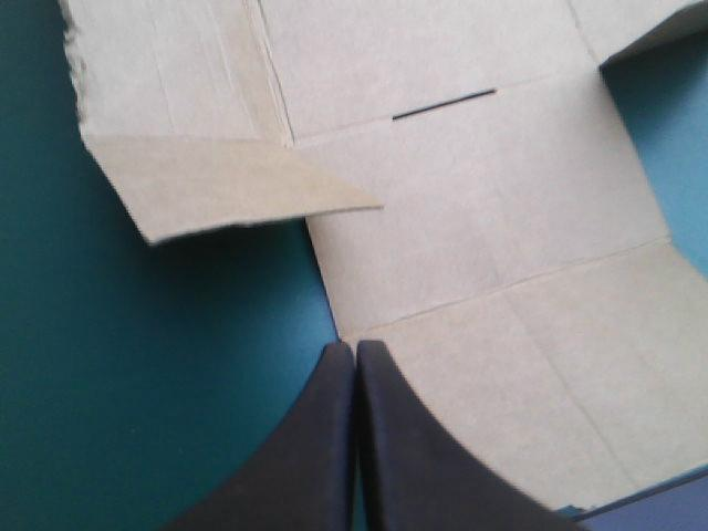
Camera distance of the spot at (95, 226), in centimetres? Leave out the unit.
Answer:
27.4
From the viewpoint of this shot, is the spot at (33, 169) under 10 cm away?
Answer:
No.
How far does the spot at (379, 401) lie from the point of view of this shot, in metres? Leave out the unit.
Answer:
0.090
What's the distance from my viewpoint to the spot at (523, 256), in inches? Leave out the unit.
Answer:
11.1
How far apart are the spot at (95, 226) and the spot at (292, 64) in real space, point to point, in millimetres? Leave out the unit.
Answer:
134
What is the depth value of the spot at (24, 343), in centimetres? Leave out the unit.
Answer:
25.8
